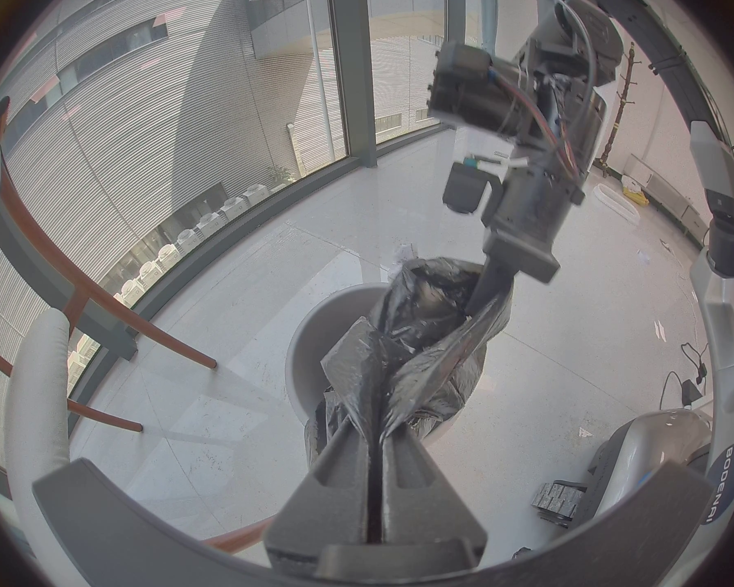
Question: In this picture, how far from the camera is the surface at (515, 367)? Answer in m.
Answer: 0.436 m

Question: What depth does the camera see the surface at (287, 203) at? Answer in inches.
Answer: 35.2 in

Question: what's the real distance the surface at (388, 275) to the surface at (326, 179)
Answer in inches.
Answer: 27.5 in

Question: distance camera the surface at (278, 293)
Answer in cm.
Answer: 62.2 cm

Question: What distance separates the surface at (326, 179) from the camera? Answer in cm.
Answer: 100.7 cm

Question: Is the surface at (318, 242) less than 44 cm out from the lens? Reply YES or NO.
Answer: NO

